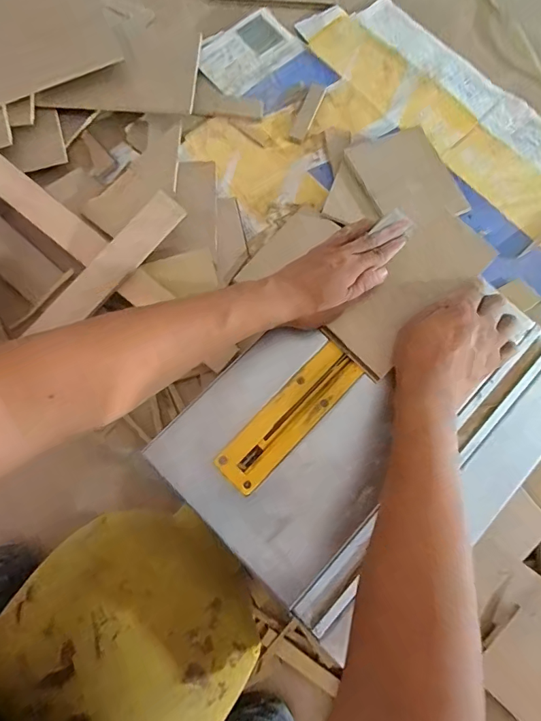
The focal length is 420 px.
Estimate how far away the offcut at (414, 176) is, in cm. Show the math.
Edge pixels: (345, 152), (469, 208)
Actual span ~ 25.9 cm
Span in the image = sqrt((469 - 345)**2 + (208 - 152)**2) = 136 px
Depth = focal length * actual span / span in the image = 420 * 25.9 / 136 = 80.0 cm
